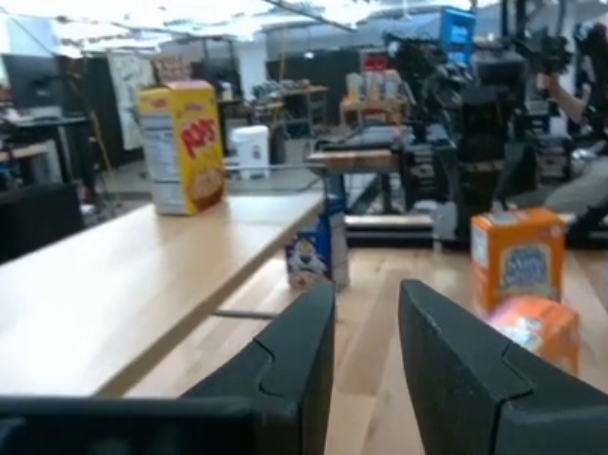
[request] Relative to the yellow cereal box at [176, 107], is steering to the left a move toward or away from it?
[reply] Toward
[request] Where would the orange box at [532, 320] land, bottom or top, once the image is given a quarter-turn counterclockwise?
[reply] Top
